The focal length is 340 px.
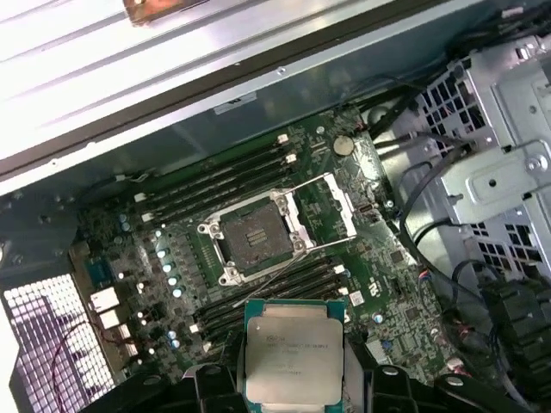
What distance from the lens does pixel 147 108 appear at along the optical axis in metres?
0.19

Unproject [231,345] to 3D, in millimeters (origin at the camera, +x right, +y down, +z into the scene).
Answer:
(-18, 55, 139)

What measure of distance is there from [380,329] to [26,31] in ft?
1.58

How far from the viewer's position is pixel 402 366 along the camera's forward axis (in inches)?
13.33

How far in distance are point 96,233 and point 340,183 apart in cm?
24.9

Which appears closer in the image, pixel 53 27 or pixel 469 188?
pixel 469 188

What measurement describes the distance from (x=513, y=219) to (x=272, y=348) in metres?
0.24

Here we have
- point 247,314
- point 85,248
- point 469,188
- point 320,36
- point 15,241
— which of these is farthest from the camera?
point 85,248

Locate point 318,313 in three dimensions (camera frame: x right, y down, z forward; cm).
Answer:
(2.1, 4.7, 15.8)

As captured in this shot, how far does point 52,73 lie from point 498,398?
0.44 meters

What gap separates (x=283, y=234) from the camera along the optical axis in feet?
1.10

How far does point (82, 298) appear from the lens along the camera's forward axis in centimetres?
30.2

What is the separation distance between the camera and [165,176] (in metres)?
0.34

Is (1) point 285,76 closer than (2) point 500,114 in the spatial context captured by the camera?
Yes

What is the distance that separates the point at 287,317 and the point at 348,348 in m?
0.03

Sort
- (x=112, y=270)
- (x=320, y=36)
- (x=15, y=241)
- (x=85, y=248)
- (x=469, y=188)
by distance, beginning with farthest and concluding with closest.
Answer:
(x=112, y=270)
(x=85, y=248)
(x=469, y=188)
(x=15, y=241)
(x=320, y=36)

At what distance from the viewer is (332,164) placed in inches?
13.46

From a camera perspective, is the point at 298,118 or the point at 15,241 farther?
the point at 298,118

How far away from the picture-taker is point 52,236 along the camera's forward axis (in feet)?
0.85

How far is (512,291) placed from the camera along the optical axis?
265mm

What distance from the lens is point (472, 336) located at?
33.2 centimetres

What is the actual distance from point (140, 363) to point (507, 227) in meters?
0.36

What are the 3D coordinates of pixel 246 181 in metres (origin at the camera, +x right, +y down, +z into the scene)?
(-0.028, -0.029, 0.339)
